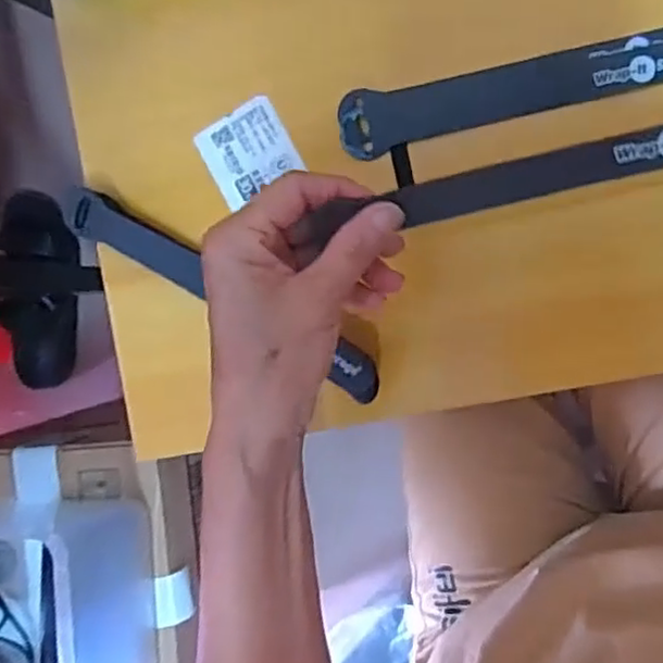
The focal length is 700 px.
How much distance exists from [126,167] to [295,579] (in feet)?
0.80

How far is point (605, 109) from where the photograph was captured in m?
0.33

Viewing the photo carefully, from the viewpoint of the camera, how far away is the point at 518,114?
348 millimetres

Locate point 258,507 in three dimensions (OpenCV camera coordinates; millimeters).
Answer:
(-26, 68, 294)

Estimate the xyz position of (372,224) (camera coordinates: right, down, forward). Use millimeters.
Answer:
(19, -46, 297)

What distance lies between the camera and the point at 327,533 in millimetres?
930

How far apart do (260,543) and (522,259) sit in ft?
0.65

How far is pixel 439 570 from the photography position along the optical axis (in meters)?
0.47

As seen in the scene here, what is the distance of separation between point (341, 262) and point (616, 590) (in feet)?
0.77

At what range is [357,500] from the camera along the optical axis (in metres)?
0.94

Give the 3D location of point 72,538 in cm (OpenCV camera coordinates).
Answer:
(-22.9, 18.6, 71.7)

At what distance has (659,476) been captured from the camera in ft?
1.41

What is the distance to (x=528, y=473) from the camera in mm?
449

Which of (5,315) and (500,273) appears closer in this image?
(500,273)

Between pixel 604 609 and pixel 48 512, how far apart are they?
523mm

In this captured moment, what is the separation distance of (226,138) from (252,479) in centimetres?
20.2

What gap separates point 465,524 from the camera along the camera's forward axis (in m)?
0.46

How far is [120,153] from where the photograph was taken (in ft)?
1.36

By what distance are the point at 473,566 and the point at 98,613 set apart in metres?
0.40
